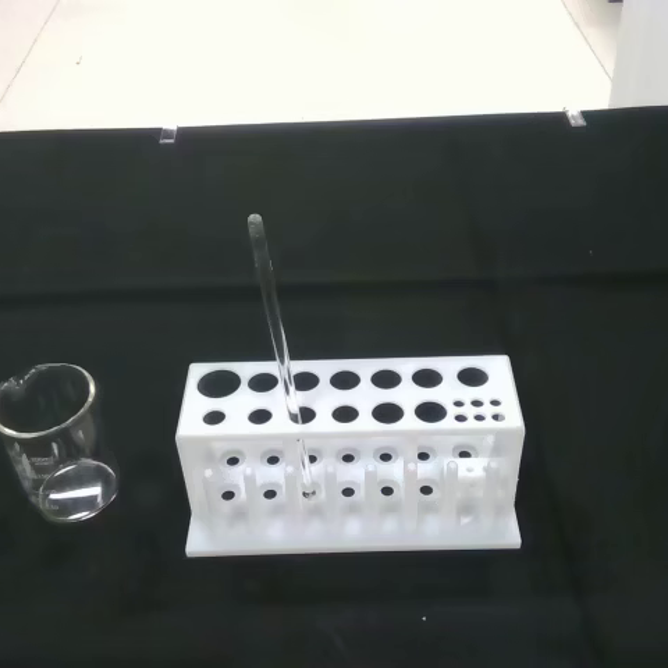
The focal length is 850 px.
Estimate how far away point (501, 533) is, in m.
0.590
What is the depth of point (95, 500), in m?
0.610
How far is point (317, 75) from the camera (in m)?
2.934
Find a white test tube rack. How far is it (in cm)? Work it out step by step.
Location: (345, 447)
Edge pixels: (180, 460), (521, 451)
Span in pixels = sqrt((521 - 180)^2 + (460 - 451)^2) = 341 px
True span: about 22.6 cm
Depth = focal length * true span / span in pixels = 850 * 22.6 / 341 = 56.3 cm
